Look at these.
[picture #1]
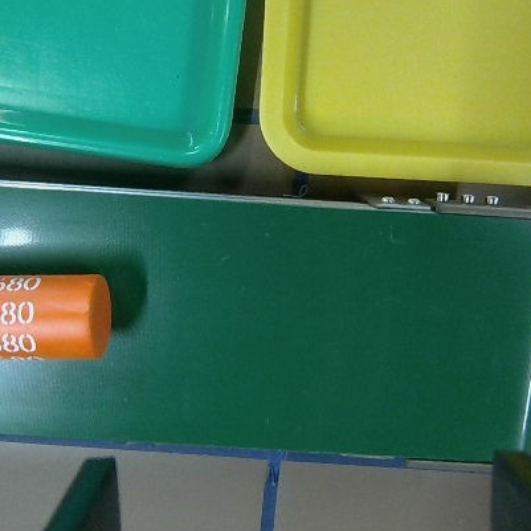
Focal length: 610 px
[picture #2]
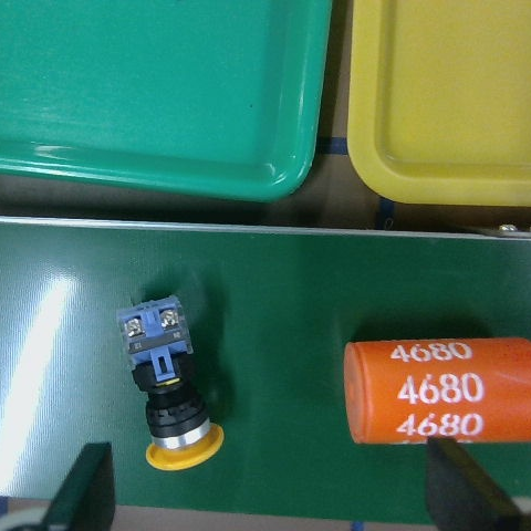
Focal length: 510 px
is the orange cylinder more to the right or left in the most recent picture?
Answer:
right
